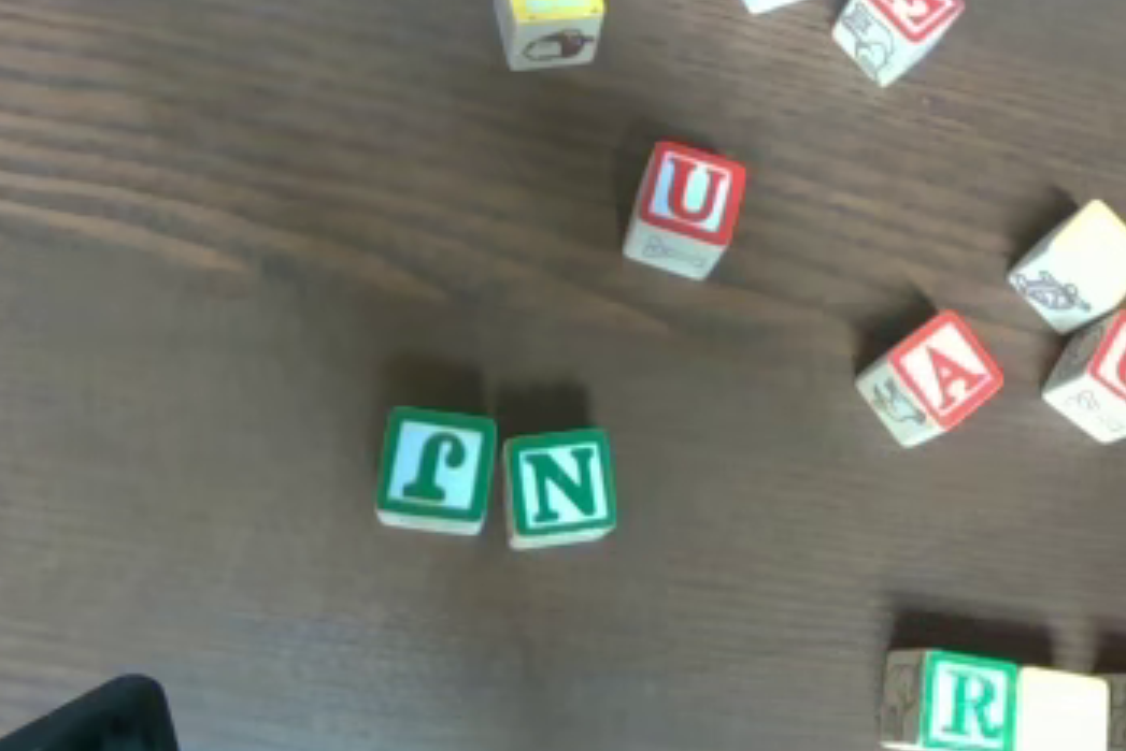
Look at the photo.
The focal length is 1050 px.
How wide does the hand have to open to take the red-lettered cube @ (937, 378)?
40 millimeters
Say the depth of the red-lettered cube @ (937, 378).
332 millimeters
